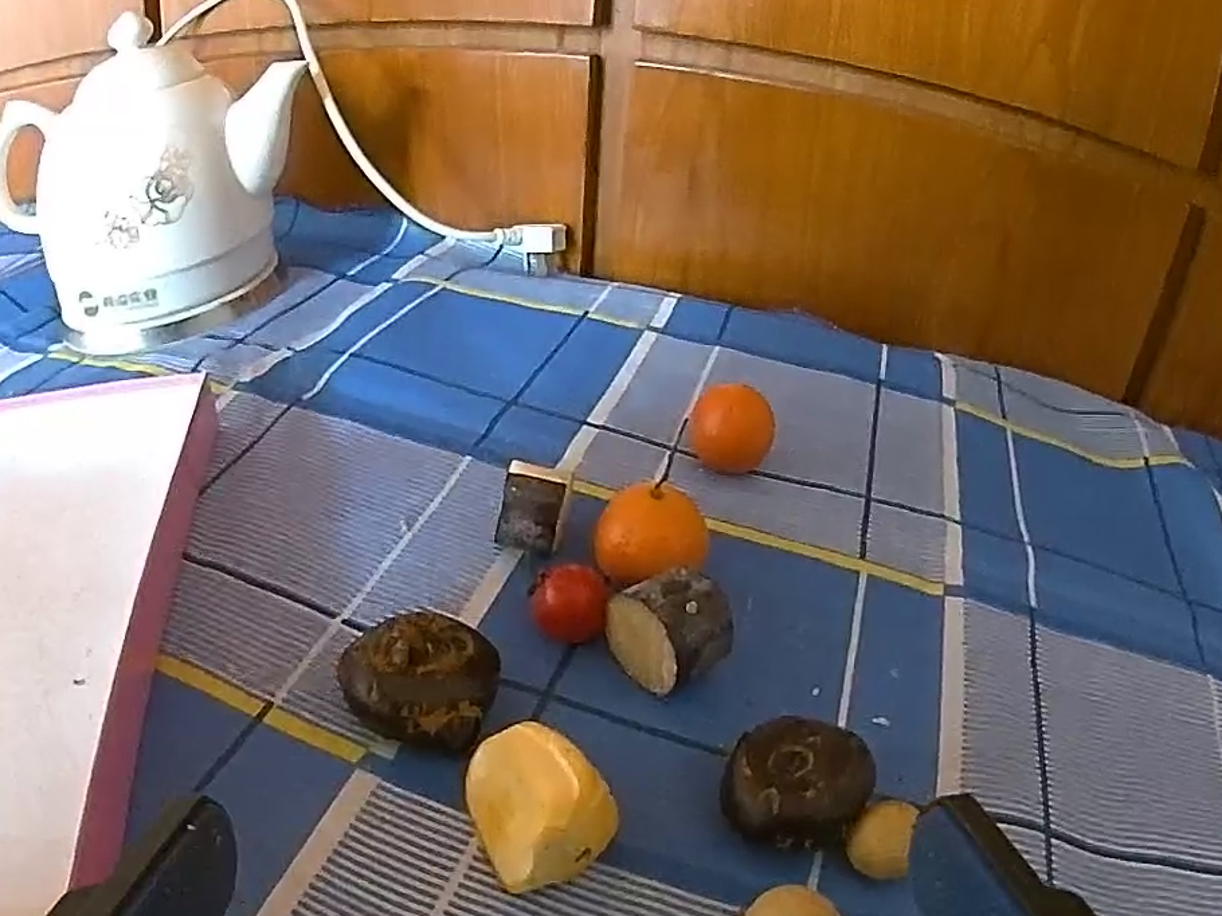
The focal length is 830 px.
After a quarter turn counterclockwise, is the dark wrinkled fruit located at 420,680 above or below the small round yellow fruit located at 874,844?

below

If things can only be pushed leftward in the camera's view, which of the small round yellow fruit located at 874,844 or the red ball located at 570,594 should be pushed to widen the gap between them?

the red ball

